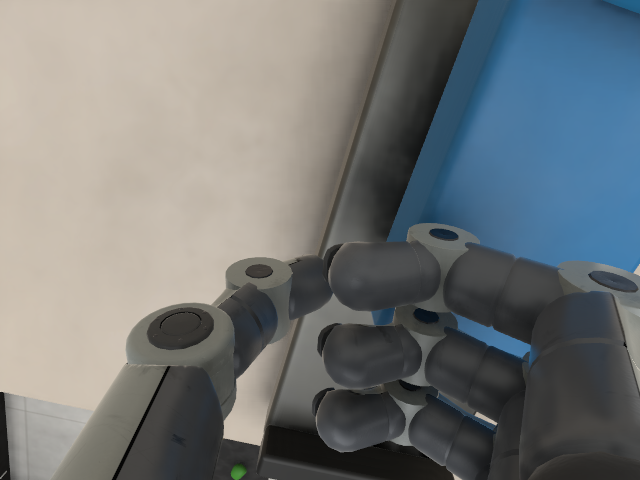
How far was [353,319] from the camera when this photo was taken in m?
0.245

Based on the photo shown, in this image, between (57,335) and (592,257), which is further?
(57,335)

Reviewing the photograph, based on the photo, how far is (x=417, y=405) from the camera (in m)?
0.122

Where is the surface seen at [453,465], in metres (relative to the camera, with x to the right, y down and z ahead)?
(0.044, 0.074, 0.115)

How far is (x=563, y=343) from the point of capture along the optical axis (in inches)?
2.61

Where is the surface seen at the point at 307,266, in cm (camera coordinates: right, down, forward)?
(-0.5, 1.1, 14.4)

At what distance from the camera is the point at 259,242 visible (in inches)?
10.30

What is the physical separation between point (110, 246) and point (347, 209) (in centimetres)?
18.4

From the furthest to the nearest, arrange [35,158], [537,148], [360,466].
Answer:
[360,466] → [35,158] → [537,148]

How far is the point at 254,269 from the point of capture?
0.445 ft

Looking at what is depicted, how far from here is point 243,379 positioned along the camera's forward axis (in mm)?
311

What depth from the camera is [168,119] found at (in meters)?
0.230

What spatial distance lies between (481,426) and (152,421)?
101 millimetres

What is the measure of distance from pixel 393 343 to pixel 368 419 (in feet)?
0.104

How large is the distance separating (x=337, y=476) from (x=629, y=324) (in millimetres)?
254

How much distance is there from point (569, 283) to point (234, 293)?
3.75 inches

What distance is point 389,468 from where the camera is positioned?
27.4 centimetres

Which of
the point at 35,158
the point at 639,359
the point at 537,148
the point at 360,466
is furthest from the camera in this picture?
the point at 360,466

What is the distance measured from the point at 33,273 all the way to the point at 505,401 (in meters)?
0.329

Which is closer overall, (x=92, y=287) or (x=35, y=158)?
(x=35, y=158)

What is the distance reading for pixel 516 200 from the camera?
0.140 meters

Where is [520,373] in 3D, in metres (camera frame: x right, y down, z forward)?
(0.056, 0.038, 0.098)

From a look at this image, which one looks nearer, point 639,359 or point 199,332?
point 639,359
